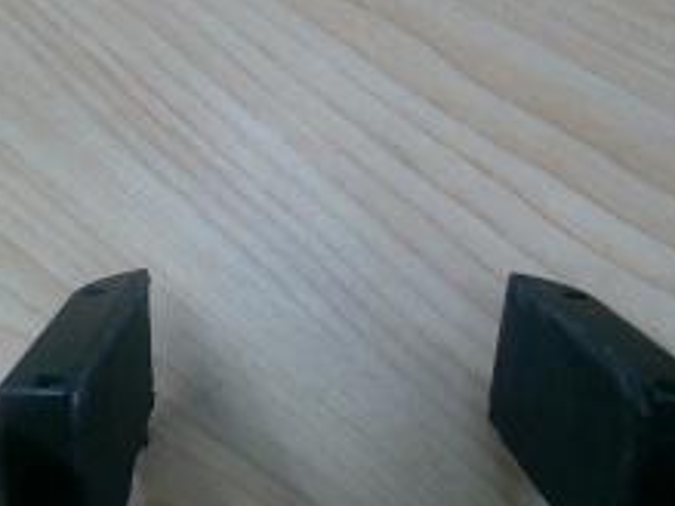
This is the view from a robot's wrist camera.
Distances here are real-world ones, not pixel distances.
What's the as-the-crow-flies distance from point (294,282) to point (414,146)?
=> approximately 1.6 in
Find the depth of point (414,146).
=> approximately 5.6 in
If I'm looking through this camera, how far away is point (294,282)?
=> approximately 4.8 in
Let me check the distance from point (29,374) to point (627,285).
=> approximately 4.1 in
